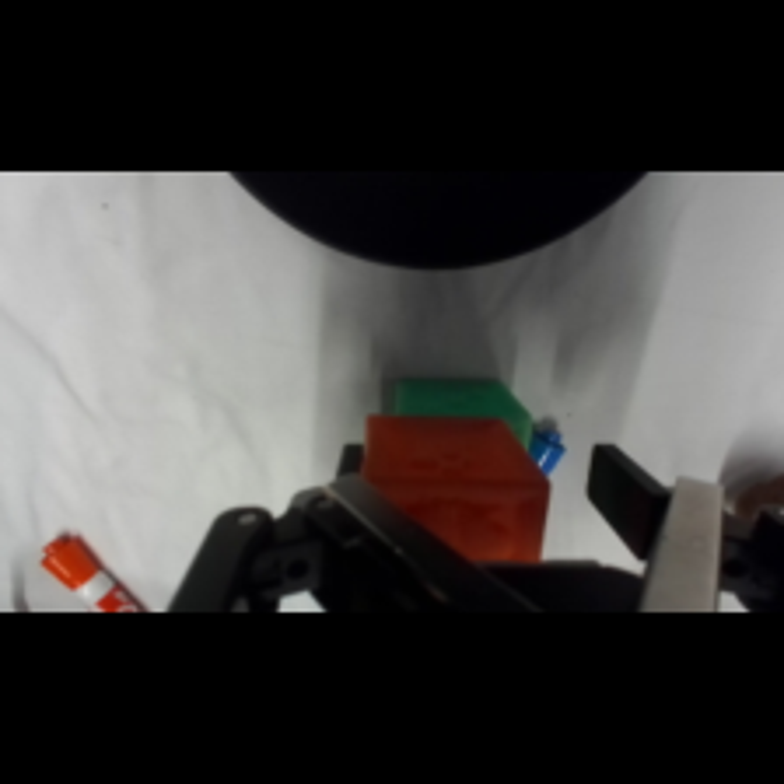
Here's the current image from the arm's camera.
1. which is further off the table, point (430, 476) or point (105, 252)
point (430, 476)
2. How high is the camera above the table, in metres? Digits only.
0.205
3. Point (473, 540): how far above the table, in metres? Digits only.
0.102
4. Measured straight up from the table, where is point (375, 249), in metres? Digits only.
0.062
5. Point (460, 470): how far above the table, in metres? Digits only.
0.092
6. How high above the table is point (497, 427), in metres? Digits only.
0.065
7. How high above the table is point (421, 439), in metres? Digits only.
0.073
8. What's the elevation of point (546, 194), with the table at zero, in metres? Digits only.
0.043
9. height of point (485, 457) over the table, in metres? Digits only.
0.085
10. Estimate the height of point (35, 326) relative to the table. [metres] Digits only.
0.000
